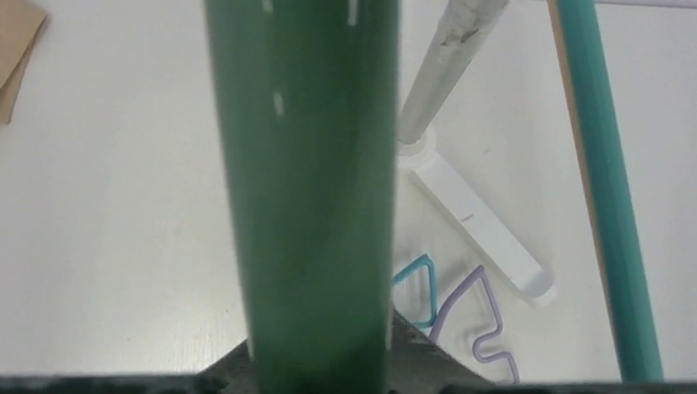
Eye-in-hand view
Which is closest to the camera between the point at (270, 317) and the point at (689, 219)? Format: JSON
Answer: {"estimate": "point at (270, 317)"}
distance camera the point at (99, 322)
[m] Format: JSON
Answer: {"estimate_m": 0.44}
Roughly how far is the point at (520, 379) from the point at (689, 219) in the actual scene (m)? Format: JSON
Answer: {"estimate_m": 0.22}
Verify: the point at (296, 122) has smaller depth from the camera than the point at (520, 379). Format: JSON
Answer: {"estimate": true}
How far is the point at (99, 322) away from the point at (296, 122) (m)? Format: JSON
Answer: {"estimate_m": 0.45}
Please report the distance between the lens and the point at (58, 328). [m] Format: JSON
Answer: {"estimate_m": 0.44}
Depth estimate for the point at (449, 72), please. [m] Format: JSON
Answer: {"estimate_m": 0.29}
